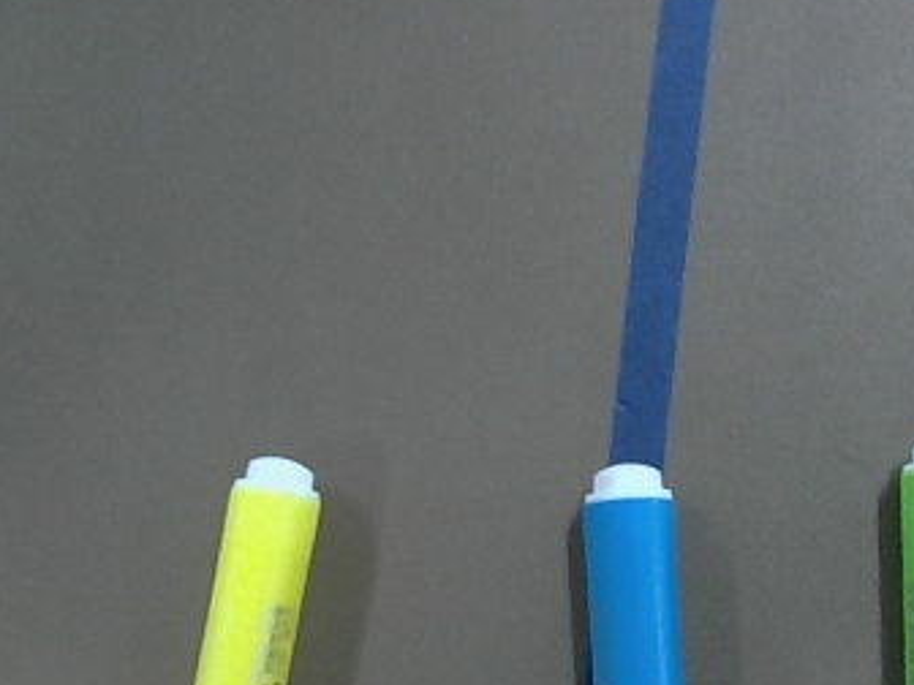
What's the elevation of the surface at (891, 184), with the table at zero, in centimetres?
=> 0.0cm.
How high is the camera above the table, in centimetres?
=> 22.3cm.
